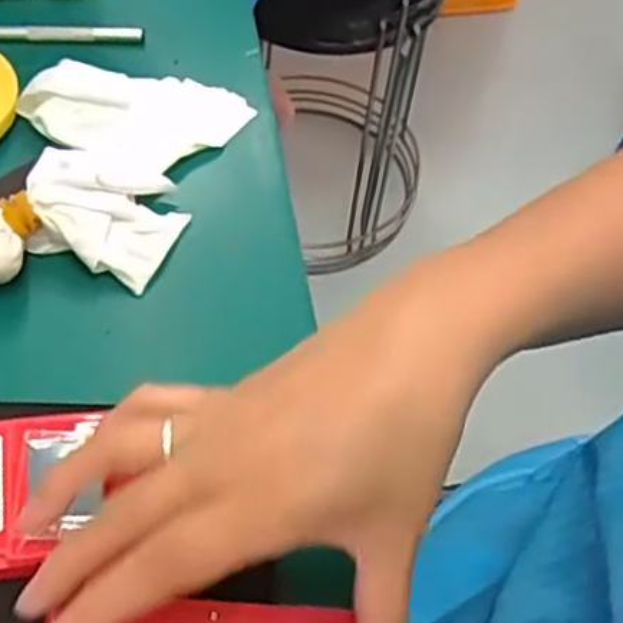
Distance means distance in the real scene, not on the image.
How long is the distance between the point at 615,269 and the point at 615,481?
0.08 m

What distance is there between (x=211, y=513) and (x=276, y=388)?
5.0 cm

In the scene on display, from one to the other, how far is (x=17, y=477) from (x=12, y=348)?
8.2 centimetres

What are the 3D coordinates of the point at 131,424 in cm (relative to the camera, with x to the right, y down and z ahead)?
(-6.4, 4.0, 30.2)

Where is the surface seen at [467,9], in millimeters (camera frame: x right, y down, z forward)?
(299, -589, 1708)

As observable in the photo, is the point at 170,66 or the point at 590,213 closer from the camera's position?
the point at 590,213

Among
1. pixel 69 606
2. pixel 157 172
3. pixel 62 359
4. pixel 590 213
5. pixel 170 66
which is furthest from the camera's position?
pixel 170 66

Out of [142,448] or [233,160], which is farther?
[233,160]

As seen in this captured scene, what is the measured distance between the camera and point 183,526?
27.2cm

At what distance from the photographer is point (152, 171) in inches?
17.44

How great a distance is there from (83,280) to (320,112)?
1098mm

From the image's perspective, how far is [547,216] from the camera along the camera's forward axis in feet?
1.16

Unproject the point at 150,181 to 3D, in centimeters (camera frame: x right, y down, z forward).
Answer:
(-8.4, -6.8, 44.0)

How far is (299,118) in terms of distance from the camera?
1462 mm

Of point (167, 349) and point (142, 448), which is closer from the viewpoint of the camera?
point (142, 448)

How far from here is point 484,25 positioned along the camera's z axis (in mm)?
2041

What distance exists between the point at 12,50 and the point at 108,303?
19.4 centimetres

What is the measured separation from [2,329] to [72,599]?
164 millimetres

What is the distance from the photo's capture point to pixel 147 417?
305 mm

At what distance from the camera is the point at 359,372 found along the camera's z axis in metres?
0.30

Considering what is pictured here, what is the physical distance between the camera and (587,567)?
1.097 feet

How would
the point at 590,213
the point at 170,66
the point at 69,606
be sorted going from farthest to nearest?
the point at 170,66, the point at 590,213, the point at 69,606

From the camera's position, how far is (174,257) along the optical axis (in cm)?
43.6
